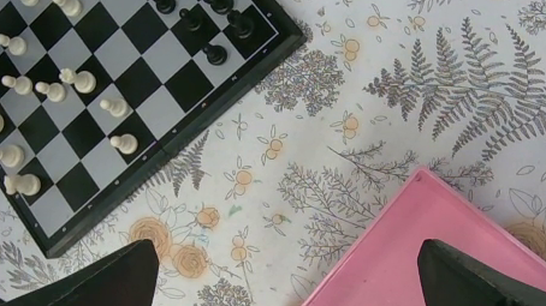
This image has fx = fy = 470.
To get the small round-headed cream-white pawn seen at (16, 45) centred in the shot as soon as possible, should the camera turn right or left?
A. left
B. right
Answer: A
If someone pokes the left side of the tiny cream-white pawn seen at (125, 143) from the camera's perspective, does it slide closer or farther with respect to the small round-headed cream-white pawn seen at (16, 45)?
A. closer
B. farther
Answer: B
